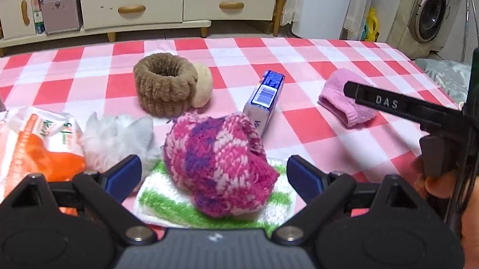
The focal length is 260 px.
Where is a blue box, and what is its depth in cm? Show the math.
Pixel: (266, 103)
Edges: (251, 97), (274, 107)
Span in pixels = √((274 - 251)² + (107 - 97)²) = 25 px
Physical span ≈ 2.3 cm
Depth = focal length · physical span / span in pixels = 260 · 2.3 / 25 = 23.9 cm
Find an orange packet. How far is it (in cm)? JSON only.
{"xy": [28, 153], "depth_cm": 12.9}
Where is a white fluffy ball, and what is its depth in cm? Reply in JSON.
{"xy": [117, 139], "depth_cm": 17.5}
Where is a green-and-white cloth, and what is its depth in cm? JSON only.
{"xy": [162, 196], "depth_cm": 17.4}
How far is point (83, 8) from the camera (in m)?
1.050
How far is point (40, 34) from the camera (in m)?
1.068
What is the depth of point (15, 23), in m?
0.990
